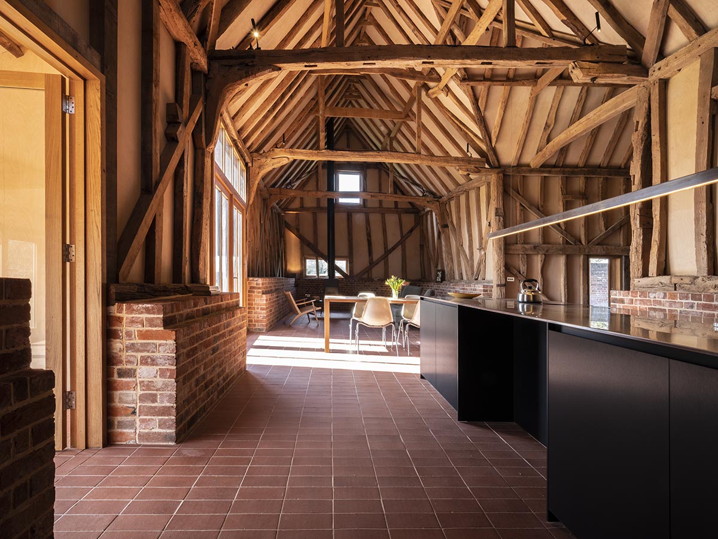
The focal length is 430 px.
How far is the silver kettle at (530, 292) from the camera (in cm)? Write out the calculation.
Edge pixels: (517, 297), (543, 297)
True size ≈ 21.1 cm
Size in pixels = 543 - 517 = 26 px
Distance = focal length × true size / size in pixels = 430 × 21.1 / 26 = 349.0 cm
